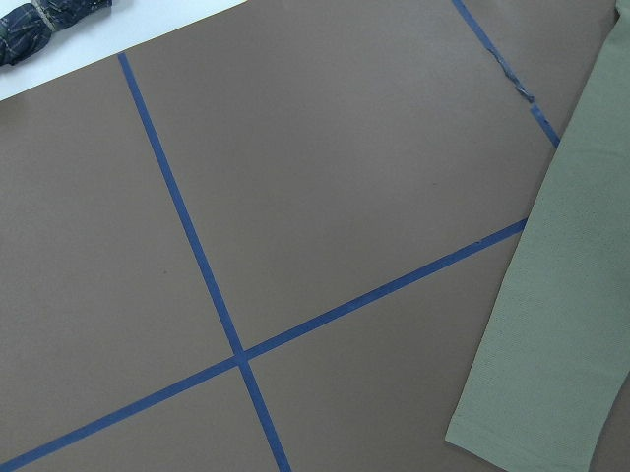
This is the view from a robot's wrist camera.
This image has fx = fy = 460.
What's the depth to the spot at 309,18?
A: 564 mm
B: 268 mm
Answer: A
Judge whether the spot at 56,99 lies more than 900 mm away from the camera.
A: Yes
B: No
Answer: B
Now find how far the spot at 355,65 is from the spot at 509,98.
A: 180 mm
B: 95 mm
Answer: A
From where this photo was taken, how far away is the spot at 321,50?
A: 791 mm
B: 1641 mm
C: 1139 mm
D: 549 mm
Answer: D
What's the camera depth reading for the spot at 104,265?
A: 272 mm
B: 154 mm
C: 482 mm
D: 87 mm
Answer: C
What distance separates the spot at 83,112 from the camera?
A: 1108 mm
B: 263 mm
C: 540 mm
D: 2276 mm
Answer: C
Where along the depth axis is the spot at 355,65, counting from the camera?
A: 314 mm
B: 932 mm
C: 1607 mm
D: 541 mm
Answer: D
